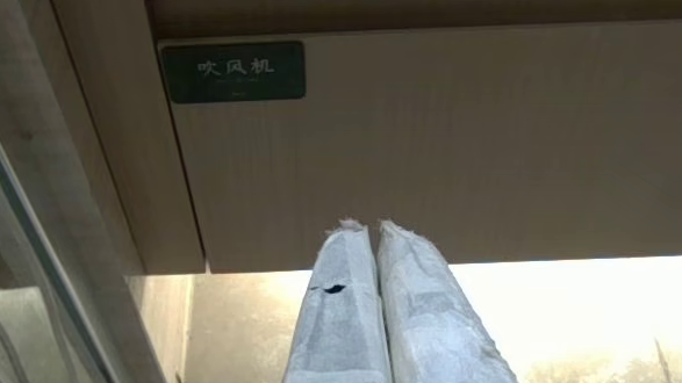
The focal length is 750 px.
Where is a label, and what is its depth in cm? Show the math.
Pixel: (232, 71)
Opposite edges: (164, 74), (306, 70)
Size in pixels = sqrt((306 - 164)**2 + (74 - 70)**2) = 142 px
Real size ~ 10.4 cm
Depth = focal length * real size / size in pixels = 750 * 10.4 / 142 = 54.9 cm
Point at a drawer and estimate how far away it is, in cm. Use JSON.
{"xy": [608, 139], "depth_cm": 61.5}
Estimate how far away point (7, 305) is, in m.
0.484
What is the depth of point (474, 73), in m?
0.556
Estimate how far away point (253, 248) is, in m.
0.725
